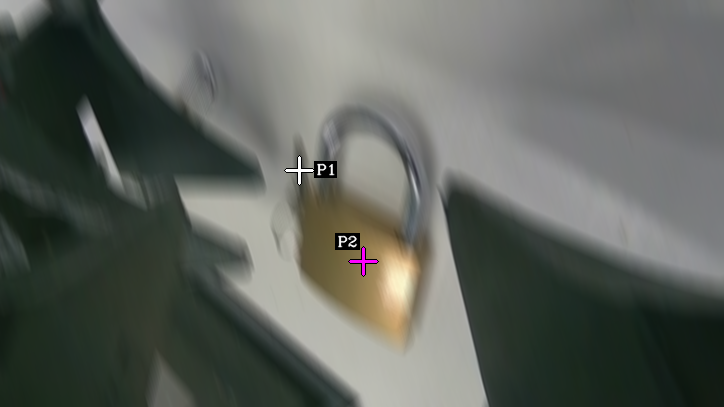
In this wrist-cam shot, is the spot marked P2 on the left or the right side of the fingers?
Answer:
right
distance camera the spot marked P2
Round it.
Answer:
approx. 21 cm
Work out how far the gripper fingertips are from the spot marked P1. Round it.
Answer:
approx. 10 cm
